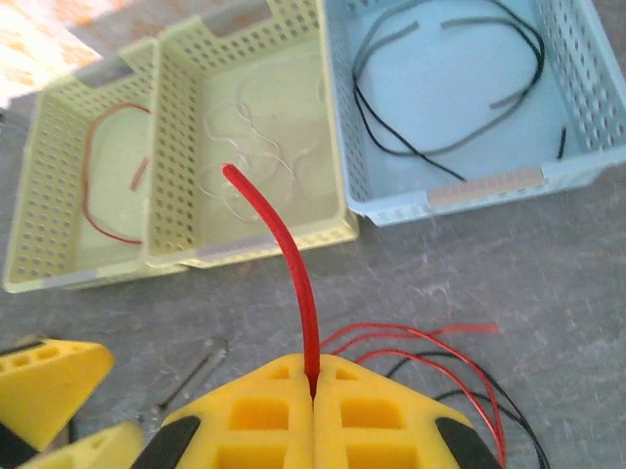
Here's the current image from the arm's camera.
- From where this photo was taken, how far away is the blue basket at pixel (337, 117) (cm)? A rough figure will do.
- About 34 cm from the camera.
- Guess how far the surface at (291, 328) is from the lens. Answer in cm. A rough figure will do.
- It's about 39 cm away.
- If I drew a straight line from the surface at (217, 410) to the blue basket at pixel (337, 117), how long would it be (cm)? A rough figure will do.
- Approximately 30 cm.
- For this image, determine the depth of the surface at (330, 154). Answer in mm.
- It's 421 mm away.
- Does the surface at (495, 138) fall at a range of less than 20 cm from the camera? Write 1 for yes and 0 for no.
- 0
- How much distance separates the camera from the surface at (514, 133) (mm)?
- About 359 mm.
